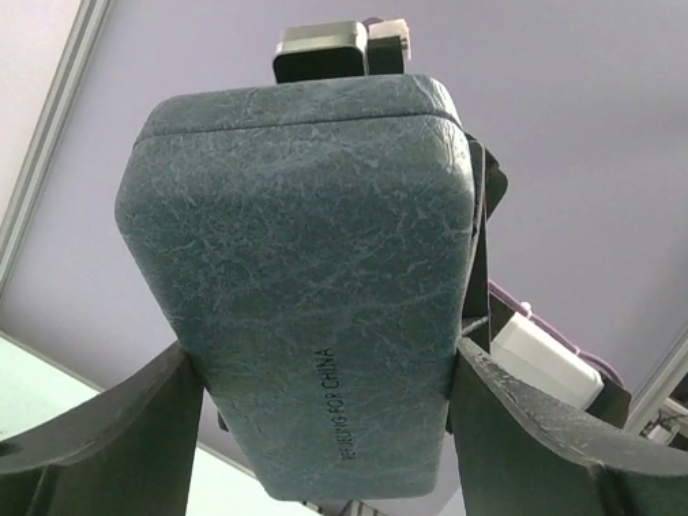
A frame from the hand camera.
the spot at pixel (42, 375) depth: 82.5 cm.
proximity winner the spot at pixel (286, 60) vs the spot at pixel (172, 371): The spot at pixel (172, 371).
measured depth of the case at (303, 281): 10.6 cm.
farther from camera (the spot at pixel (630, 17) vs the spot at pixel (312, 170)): The spot at pixel (630, 17).
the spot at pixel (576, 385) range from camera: 45.6 cm.
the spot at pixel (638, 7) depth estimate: 74.7 cm.
